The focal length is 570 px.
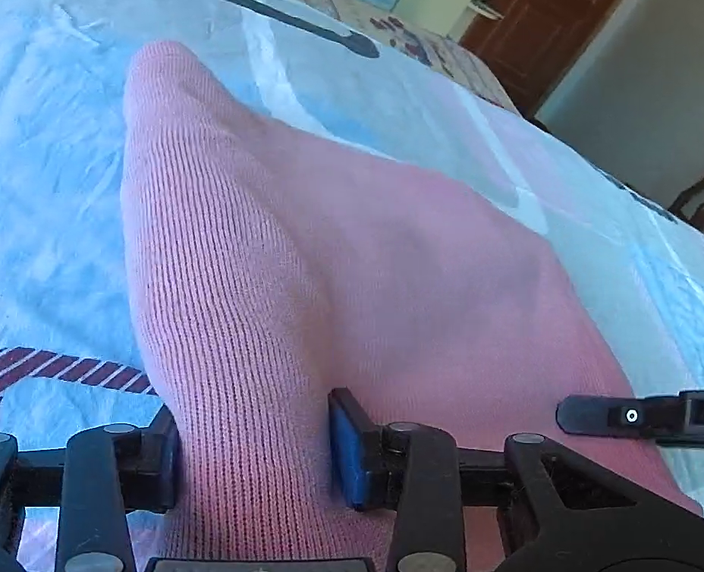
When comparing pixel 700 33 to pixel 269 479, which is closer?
pixel 269 479

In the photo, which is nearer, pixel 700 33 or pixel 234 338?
pixel 234 338

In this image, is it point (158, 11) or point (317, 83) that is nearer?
point (158, 11)

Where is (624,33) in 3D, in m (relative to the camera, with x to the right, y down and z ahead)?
(1.842, -1.595, 3.150)

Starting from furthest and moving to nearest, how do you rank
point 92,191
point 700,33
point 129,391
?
point 700,33 → point 92,191 → point 129,391

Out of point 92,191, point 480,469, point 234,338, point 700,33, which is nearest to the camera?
point 480,469

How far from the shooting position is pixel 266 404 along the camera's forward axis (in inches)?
4.83

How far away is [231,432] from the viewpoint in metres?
0.12

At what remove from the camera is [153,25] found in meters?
0.30

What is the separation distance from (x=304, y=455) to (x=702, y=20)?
12.011 ft

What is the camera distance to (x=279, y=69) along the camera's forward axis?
0.35 metres

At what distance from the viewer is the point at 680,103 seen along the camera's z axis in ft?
9.08

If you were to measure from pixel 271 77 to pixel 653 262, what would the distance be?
437 mm

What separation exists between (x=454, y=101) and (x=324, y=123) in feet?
0.73

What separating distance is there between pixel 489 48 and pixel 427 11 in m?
0.89

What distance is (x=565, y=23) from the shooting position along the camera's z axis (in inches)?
124.50

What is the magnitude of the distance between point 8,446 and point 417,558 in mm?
70

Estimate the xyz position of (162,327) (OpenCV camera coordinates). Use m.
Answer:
(-0.044, 0.010, 0.129)

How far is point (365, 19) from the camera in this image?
167.5cm

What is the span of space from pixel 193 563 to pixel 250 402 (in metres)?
0.06

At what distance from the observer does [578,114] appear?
345.4cm

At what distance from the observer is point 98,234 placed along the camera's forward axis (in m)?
0.19

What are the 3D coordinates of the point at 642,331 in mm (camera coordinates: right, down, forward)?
(235, 37, 413)
